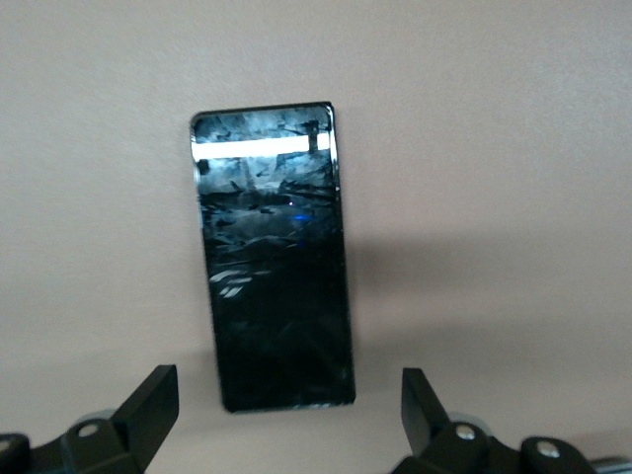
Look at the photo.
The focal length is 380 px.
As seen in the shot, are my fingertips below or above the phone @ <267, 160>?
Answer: Below.
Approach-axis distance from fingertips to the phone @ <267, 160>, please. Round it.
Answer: ~3 cm.
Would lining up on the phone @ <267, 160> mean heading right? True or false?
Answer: False.
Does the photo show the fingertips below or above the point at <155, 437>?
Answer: Above.
